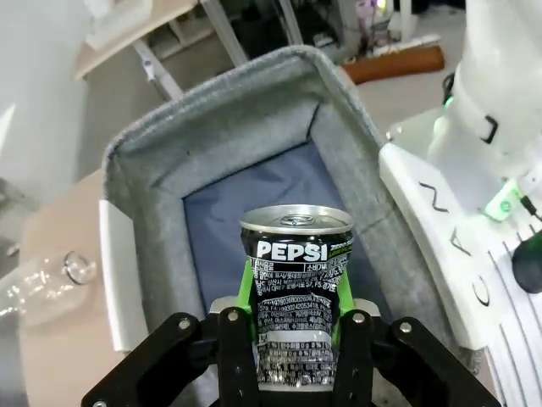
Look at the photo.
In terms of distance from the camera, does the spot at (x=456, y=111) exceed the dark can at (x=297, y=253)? yes
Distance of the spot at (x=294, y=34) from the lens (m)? 1.165 m.
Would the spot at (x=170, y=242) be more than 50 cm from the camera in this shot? no
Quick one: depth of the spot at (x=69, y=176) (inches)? Around 66.6 in.
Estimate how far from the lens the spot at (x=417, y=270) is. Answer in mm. 213 mm from the camera.
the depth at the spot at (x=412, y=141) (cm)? Around 42.3 cm.
